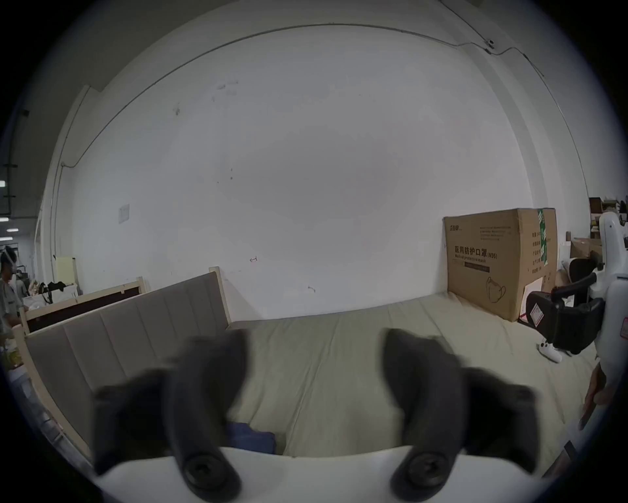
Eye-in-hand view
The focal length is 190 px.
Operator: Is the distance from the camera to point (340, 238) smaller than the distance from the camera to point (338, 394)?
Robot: No
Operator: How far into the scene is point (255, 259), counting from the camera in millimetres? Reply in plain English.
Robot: 1106 mm or so.
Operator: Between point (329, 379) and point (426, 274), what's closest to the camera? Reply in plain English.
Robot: point (329, 379)
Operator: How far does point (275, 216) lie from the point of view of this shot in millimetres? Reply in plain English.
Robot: About 1081 mm.
